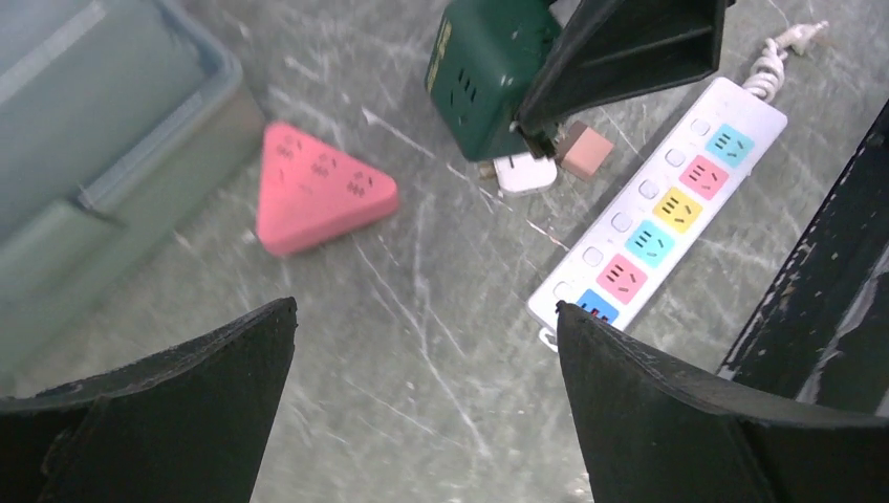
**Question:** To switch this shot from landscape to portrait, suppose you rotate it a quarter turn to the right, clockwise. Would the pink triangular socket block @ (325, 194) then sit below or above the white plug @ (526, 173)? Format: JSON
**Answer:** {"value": "above"}

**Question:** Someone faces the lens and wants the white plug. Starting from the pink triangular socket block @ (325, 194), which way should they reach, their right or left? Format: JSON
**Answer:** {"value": "left"}

